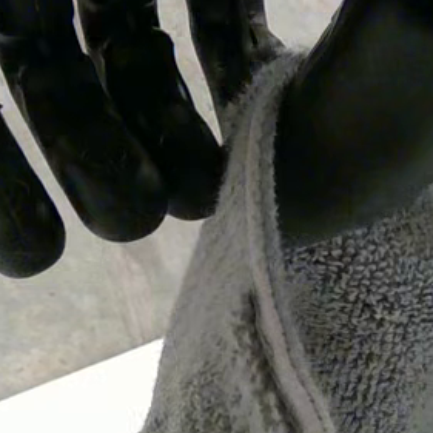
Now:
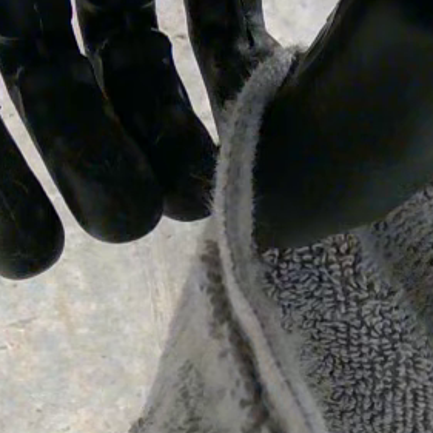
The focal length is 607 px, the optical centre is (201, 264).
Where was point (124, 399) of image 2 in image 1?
[77, 335]
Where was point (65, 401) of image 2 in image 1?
[15, 342]
